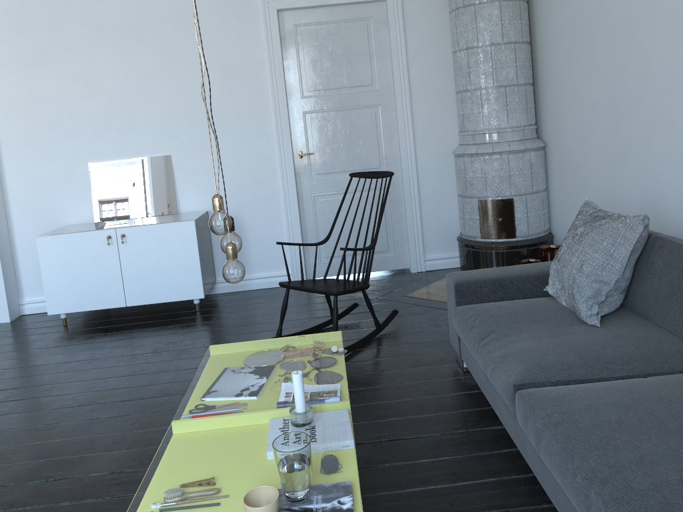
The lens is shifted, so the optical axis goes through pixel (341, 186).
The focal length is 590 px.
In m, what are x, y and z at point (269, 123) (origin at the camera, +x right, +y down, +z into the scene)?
(-0.61, -0.54, 5.00)

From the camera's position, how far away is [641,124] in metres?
3.21

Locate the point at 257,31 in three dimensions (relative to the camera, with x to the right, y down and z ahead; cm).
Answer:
(-70, -130, 492)

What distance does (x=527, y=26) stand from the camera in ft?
14.7

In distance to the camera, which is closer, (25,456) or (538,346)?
(538,346)

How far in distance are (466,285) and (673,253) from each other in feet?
3.16

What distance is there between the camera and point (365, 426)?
2594 millimetres

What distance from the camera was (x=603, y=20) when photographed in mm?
3498

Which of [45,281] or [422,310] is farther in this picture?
[45,281]

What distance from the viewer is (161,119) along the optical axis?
4958 millimetres

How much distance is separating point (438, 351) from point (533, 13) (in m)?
2.76

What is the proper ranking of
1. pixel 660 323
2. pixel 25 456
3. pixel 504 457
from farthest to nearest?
1. pixel 25 456
2. pixel 660 323
3. pixel 504 457

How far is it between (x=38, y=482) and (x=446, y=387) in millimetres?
1844

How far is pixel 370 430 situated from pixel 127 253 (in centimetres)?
268

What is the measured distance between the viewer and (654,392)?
1860 mm

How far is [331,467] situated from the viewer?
389 inches

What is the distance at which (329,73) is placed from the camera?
16.5 feet

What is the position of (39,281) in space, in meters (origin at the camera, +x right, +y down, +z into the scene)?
(-2.59, 0.82, 5.04)

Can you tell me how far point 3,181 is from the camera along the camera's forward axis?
195 inches

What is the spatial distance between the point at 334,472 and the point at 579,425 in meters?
9.17

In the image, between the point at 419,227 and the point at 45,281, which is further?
the point at 419,227

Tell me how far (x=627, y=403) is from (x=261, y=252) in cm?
366

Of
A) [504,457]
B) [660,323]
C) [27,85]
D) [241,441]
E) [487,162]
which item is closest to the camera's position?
[504,457]
